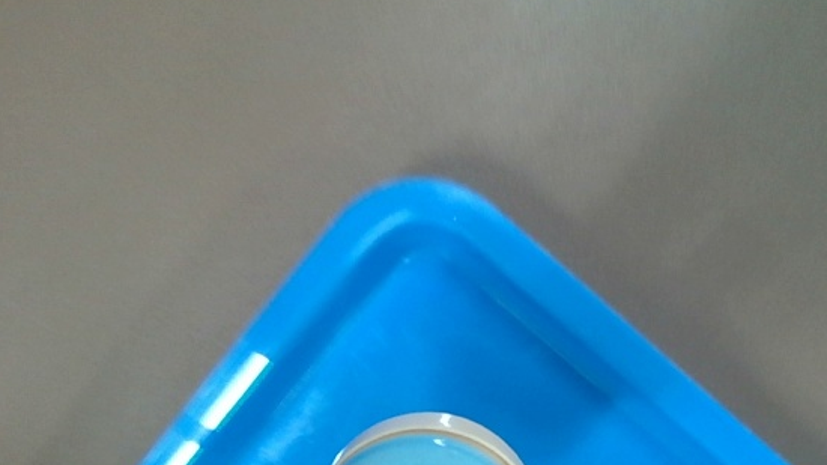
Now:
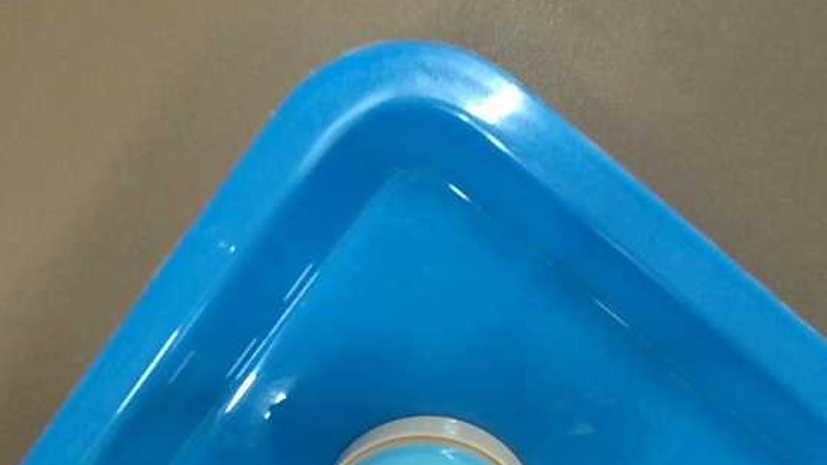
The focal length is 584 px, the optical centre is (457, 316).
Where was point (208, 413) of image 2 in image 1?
[268, 414]
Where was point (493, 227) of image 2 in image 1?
[477, 292]
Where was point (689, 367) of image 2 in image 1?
[613, 397]
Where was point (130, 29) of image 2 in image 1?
[220, 136]
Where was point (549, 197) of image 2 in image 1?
[513, 283]
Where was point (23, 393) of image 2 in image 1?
[132, 394]
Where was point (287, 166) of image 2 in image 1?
[338, 258]
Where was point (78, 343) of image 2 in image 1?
[173, 360]
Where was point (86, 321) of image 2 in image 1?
[180, 344]
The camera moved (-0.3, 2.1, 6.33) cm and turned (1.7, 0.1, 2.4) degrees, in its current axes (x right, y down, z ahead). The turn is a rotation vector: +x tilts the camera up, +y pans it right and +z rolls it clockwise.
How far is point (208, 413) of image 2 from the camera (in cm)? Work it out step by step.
In image 1: (268, 414)
Lens distortion: small
Corrected for the turn = (268, 414) rotated by (-1.7, -0.1, -2.4) degrees = (270, 440)
Shift in x = 270 - 208 = 62 px
Pixels from centre = 270 - 457 = -187 px
Depth = (focal length · move right - pixels from centre · move ahead) / shift = (584 · (-0.3) - (-187) · 6.33) / 62 = (-175.2 - (-1183.71)) / 62 = 1008.51 / 62 = 16.3 cm
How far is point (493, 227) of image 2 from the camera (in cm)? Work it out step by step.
In image 1: (477, 292)
Lens distortion: small
Corrected for the turn = (477, 292) rotated by (-1.7, -0.1, -2.4) degrees = (475, 309)
Shift in y = 309 - 227 = 82 px
Pixels from centre = 309 - 316 = -7 px
Depth = (focal length · move down - pixels from centre · move ahead) / shift = (584 · 2.1 - (-7) · 6.33) / 82 = (1226.4 - (-44.31)) / 82 = 1270.71 / 82 = 15.5 cm
